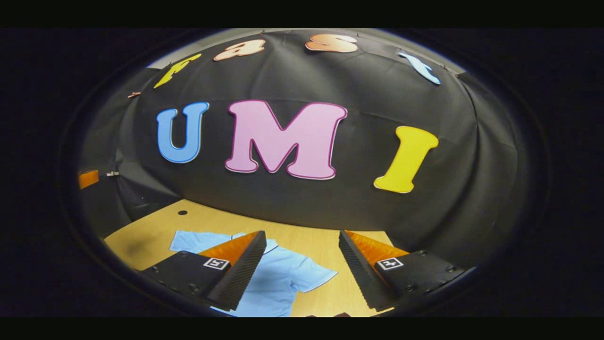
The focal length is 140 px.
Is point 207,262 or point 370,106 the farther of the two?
point 370,106

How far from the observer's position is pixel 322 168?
438mm

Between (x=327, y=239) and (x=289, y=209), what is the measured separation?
232 millimetres

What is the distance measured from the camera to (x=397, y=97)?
27.2 cm

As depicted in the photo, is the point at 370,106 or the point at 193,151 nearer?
the point at 370,106

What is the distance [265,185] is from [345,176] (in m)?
0.271

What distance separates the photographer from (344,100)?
12.44 inches

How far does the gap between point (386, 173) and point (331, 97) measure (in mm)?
322

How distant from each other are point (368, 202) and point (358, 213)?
0.238ft

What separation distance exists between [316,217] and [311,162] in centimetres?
27.1

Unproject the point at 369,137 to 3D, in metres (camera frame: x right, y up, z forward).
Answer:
(0.197, 0.147, 0.366)

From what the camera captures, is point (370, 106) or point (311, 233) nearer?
point (370, 106)

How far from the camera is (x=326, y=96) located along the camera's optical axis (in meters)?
0.315

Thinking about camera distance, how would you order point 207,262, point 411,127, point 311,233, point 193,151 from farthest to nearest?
point 311,233 → point 193,151 → point 411,127 → point 207,262

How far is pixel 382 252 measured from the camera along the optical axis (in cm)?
8.4

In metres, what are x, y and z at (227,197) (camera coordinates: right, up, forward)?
(-0.320, -0.076, 0.545)

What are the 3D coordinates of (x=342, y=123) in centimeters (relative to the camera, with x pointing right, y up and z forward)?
(11.2, 18.3, 35.5)

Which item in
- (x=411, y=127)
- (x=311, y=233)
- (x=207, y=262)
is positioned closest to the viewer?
(x=207, y=262)

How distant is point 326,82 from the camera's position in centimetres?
29.1

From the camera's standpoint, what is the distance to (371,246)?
0.324 ft

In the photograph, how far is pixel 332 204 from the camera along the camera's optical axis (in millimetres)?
519

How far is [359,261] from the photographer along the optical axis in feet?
0.263

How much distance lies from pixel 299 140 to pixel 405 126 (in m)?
0.347
